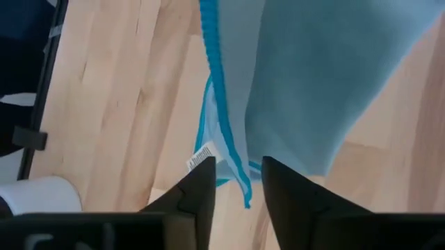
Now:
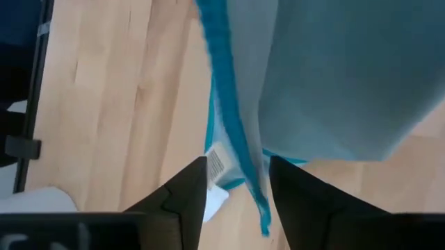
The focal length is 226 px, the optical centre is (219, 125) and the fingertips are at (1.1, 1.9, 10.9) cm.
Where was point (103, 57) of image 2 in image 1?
[110, 61]
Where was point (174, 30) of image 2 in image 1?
[176, 41]
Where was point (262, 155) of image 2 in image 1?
[247, 159]
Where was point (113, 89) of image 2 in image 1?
[118, 90]
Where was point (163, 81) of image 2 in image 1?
[164, 86]
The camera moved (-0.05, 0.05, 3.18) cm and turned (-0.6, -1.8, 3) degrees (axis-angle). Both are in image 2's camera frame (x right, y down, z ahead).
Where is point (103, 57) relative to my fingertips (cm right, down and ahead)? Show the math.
In image 1: (110, 61)
Lens distortion: small
Corrected for the turn = (110, 61) rotated by (0.6, 1.8, -3) degrees = (115, 65)
Parallax in x = 115 - 103 = 12 px
Pixels from centre = 115 - 219 = -104 px
Depth = (focal length * move right - pixels from centre * move ahead) / parallax = (226 * (-0.05) - (-104) * 3.18) / 12 = (-11.3 - (-330.72)) / 12 = 319.42 / 12 = 26.6 cm
Right of the camera ≈ -13.8 cm
Down from the camera ≈ -8.1 cm
Offset = (right, down, depth) - fingertips = (-13.8, -8.1, 26.6) - (1.1, 1.9, 10.9) = (-14.9, -10.0, 15.7) cm
Would the fingertips close on that exact spot? no
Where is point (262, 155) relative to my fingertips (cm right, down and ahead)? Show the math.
In image 1: (247, 159)
Lens distortion: small
Corrected for the turn = (247, 159) rotated by (0.6, 1.8, -3) degrees = (256, 155)
Parallax in x = 256 - 262 = -6 px, too small to triangulate
Depth by eye ≈ 11.7 cm
Right of the camera = (x - centre x) * depth / focal length = (262 - 219) * 11.7 / 226 = 2.2 cm
Down from the camera = (y - centre y) * depth / focal length = (155 - 125) * 11.7 / 226 = 1.6 cm
Offset = (right, down, depth) - fingertips = (2.2, 1.6, 11.7) - (1.1, 1.9, 10.9) = (1.1, -0.3, 0.8) cm
Would the fingertips close on that exact spot? maybe
